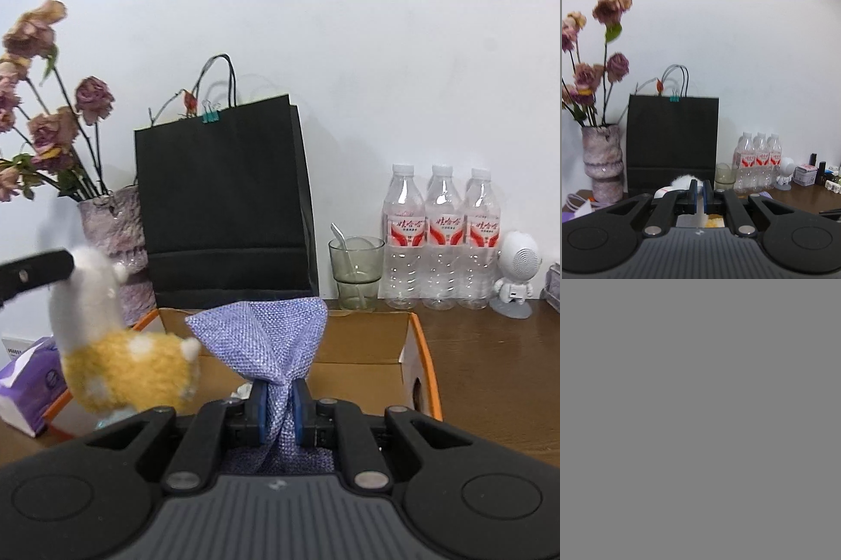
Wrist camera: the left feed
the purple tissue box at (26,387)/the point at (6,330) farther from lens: The point at (6,330).
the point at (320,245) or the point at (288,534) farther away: The point at (320,245).
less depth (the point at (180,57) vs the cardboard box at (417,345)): The cardboard box at (417,345).
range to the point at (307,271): 427 millimetres.
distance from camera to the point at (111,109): 380 millimetres.
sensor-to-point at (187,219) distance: 447 millimetres.
